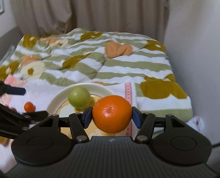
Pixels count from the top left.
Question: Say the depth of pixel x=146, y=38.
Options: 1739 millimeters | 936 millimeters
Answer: 936 millimeters

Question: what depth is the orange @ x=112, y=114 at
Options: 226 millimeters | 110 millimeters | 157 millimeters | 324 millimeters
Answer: 110 millimeters

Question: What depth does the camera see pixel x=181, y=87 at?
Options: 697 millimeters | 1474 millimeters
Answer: 697 millimeters

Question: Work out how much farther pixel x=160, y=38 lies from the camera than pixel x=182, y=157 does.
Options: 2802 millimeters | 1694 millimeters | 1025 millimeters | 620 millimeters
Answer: 1025 millimeters

